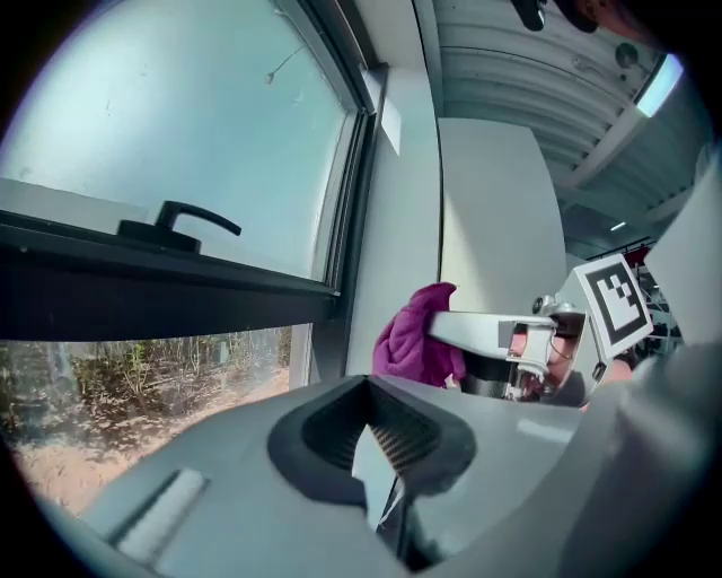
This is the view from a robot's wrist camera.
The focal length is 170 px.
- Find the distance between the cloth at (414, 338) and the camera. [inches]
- 5.2 in
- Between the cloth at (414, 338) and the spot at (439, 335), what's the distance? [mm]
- 20 mm
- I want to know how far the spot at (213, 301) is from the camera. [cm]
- 22.7 cm
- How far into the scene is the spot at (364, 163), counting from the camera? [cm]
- 53.8 cm
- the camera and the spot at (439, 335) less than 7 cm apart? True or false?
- False
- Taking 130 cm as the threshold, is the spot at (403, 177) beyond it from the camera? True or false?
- False
